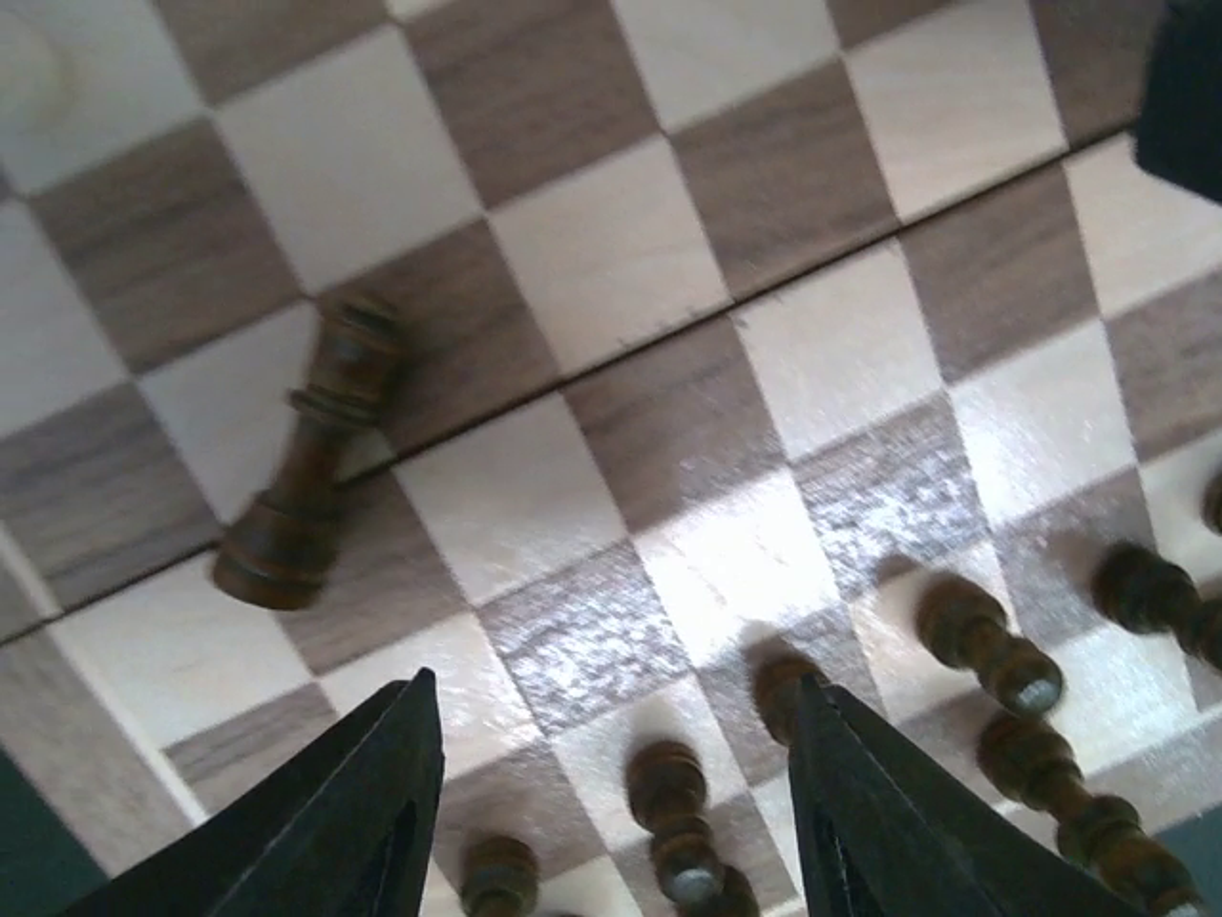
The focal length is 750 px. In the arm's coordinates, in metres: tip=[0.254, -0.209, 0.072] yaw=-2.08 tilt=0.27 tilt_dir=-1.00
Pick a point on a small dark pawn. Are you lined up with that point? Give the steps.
Small dark pawn: at (1148, 593)
Spot straight below the gripper: (592, 603)
Gap right in the picture ≈ 0.101 m
Gap up in the picture ≈ 0.001 m
Picture right, in the arm's axes = (cos(yaw), sin(yaw)) = (cos(-2.08), sin(-2.08)) = (-0.487, -0.873)
Picture up, in the arm's axes = (-sin(yaw), cos(yaw)) = (0.873, -0.487)
Move = gap right × picture right + gap up × picture up = 0.101 × (-0.487, -0.873) + 0.001 × (0.873, -0.487) = (-0.048, -0.089) m
Target = tip + move = (0.254, -0.209) + (-0.048, -0.089) = (0.206, -0.298) m
Distance to move = √((-0.048)² + (-0.089)²) = 0.101 m
Lined up (within 0.02 m)? 0.101 ≥ 0.02, so no
